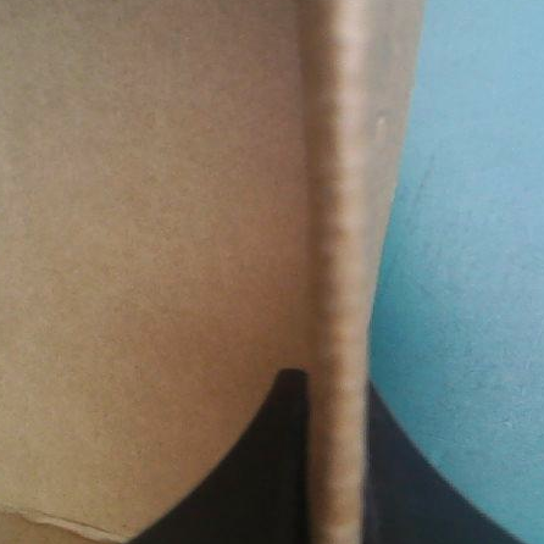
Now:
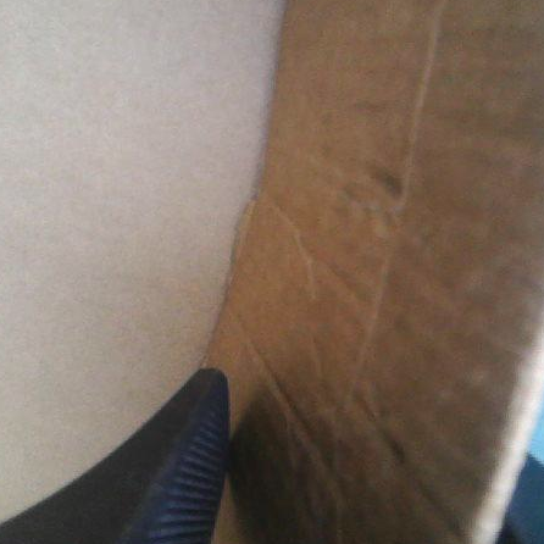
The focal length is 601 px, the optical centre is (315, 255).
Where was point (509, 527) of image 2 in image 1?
on the gripper
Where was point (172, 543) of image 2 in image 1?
on the gripper
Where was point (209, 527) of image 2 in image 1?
on the gripper
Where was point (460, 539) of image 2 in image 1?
on the gripper
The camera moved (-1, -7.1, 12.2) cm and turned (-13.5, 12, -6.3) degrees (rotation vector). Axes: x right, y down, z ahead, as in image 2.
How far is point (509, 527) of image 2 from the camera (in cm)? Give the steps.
Match in image 1: it moves with the camera, so can't triangulate
Depth ≈ 7.1 cm
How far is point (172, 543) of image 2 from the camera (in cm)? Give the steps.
Match in image 1: it moves with the camera, so can't triangulate
Depth ≈ 8.1 cm
